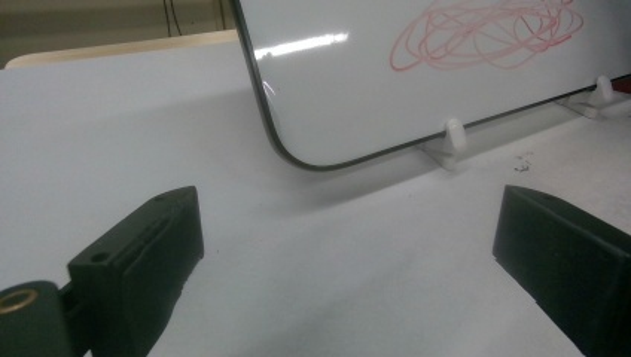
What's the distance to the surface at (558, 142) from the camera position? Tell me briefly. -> It's roughly 0.257 m from the lens.
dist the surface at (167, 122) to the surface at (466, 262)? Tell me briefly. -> Looks like 0.234 m.
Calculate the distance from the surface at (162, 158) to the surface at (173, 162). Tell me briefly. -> Looks like 0.010 m.
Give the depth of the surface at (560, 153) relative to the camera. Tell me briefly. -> Estimated at 0.247 m.
